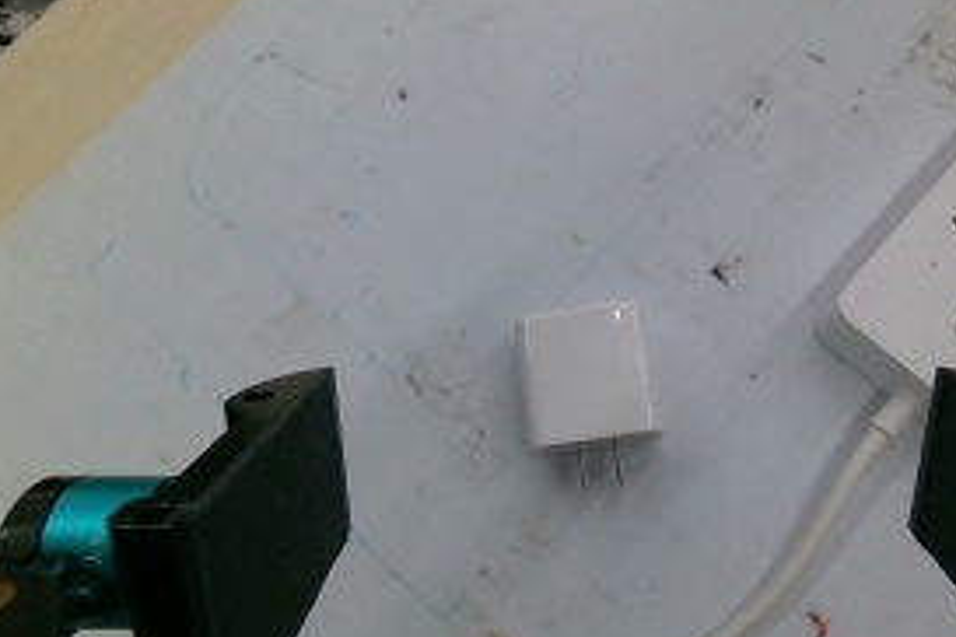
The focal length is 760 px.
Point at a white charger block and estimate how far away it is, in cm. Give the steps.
Location: (586, 365)
Edge pixels: (580, 310), (596, 442)
Size in pixels = sqrt((596 - 580)**2 + (442 - 310)**2) = 133 px
Real size ~ 4.8 cm
Depth = focal length * real size / size in pixels = 760 * 4.8 / 133 = 27.4 cm
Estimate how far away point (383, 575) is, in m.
0.283
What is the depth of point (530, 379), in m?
0.268
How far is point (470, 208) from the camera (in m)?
0.310
